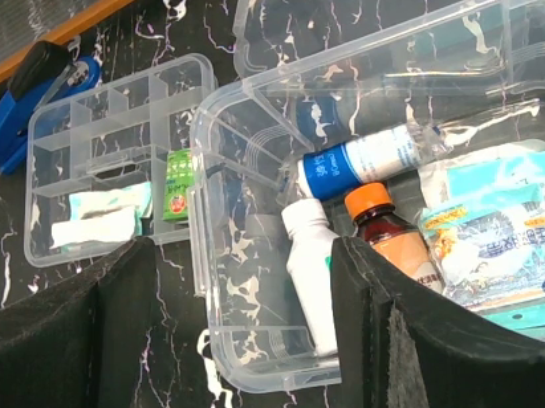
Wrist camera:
### What is the forward (approach-axis) distance from the jaw tips to the blue stapler? No need to be exact. Answer in a sentence.
The along-axis distance from the fingertips to the blue stapler works out to 31 centimetres.

### Before grasping the plain white bottle, does the gripper need to go left?
No

### Which way should the end effector shift to line up with the blue stapler, left or right? Answer in a sentence.
The side of the gripper that the blue stapler is on is the left.

### whats the distance to the orange cap from the gripper fingers
No need to be exact. Answer in a sentence.
Distance from the claw tips to the orange cap is estimated at 20 centimetres.

